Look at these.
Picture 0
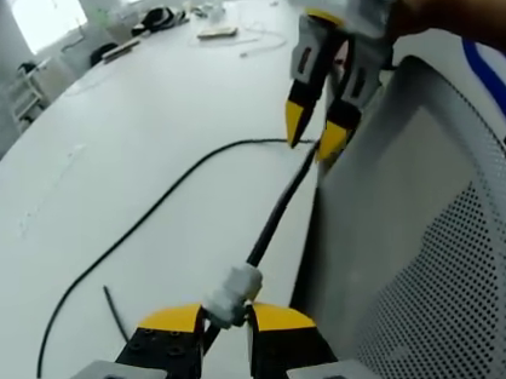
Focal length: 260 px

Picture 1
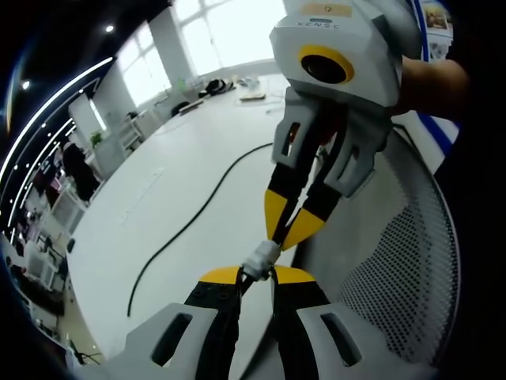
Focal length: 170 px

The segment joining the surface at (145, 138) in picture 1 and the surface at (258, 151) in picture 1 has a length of 321.4 cm.
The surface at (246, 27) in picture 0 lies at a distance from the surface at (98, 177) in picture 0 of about 88.3 cm.
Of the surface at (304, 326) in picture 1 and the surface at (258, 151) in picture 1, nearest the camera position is the surface at (304, 326) in picture 1.
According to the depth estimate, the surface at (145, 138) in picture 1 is 269.1 cm from the camera.
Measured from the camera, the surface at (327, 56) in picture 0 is 19.9 cm away.
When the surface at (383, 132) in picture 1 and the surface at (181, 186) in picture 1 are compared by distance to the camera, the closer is the surface at (383, 132) in picture 1.
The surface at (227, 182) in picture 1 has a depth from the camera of 47.0 cm.
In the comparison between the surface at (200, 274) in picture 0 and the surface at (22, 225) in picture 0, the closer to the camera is the surface at (200, 274) in picture 0.
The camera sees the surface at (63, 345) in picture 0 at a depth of 25.3 cm.
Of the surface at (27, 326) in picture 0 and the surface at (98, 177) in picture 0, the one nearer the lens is the surface at (27, 326) in picture 0.
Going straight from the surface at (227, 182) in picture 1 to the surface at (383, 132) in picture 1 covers 42.4 cm.
